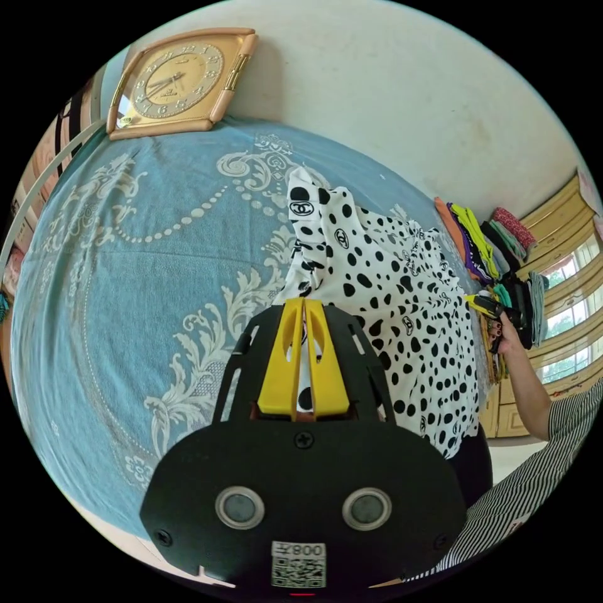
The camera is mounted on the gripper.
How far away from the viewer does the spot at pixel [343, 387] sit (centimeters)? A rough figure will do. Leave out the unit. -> 7
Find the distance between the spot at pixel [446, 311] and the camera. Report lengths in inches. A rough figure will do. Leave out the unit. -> 14
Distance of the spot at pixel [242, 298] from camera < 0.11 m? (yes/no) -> no
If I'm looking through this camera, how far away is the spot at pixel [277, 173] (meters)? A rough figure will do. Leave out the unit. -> 0.29
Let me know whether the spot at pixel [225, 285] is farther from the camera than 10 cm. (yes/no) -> yes
